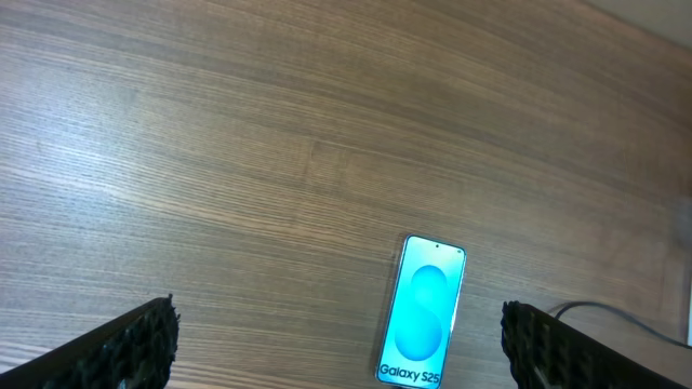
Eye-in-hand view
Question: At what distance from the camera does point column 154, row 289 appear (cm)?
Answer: 29.8

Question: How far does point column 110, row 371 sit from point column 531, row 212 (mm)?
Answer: 430

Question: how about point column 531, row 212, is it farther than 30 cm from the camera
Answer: Yep.

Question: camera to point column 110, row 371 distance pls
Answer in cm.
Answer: 7.0

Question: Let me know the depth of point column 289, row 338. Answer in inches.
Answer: 12.7

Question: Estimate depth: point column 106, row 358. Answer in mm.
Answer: 68

